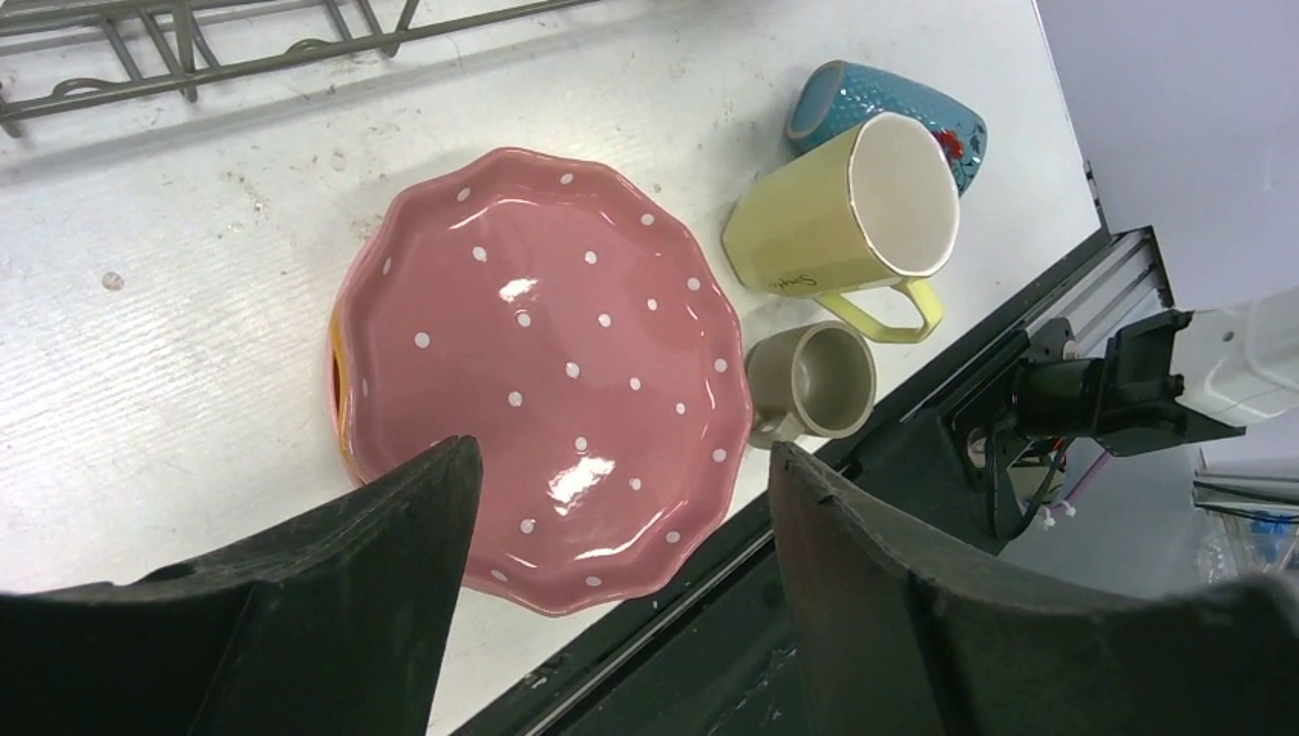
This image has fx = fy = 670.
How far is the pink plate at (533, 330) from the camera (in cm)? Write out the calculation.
True span ~ 19.2 cm
Edges: (384, 221), (708, 532)
Span in the image = sqrt((708 - 384)**2 + (532 - 221)**2) = 449 px
Distance from the camera = focal length * true span / span in the image = 670 * 19.2 / 449 = 28.7 cm
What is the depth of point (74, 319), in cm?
24.6
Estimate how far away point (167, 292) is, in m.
0.26
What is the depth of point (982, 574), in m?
0.07
